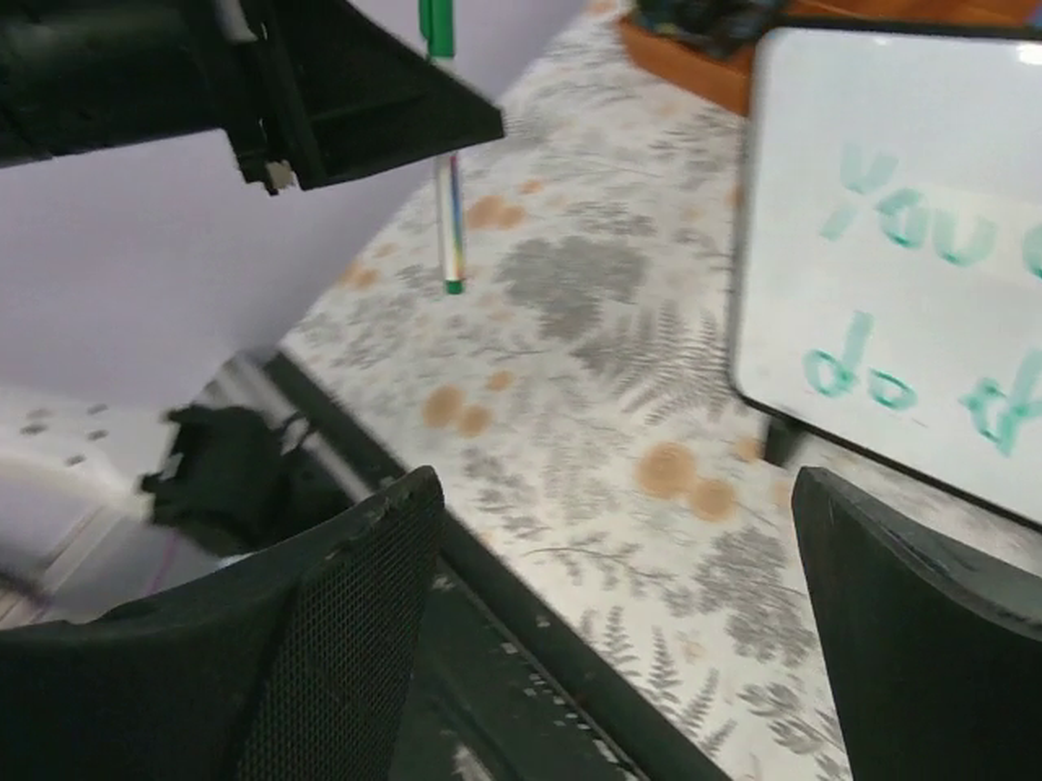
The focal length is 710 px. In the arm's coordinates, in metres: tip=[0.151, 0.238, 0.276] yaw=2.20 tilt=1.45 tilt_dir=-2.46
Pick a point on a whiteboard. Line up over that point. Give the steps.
Whiteboard: at (1023, 296)
Where the gripper would land: (845, 693)
Gap right in the picture ≈ 0.117 m
Gap up in the picture ≈ 0.133 m
Picture right, in the arm's axes = (cos(yaw), sin(yaw)) = (cos(2.20), sin(2.20)) = (-0.589, 0.808)
Picture up, in the arm's axes = (-sin(yaw), cos(yaw)) = (-0.808, -0.589)
Move = gap right × picture right + gap up × picture up = 0.117 × (-0.589, 0.808) + 0.133 × (-0.808, -0.589) = (-0.176, 0.016) m
Target = tip + move = (0.151, 0.238) + (-0.176, 0.016) = (-0.025, 0.254) m
Length of the move = √((-0.176)² + 0.016²) = 0.177 m
Lined up before the move (within 0.02 m)? 0.177 ≥ 0.02, so no
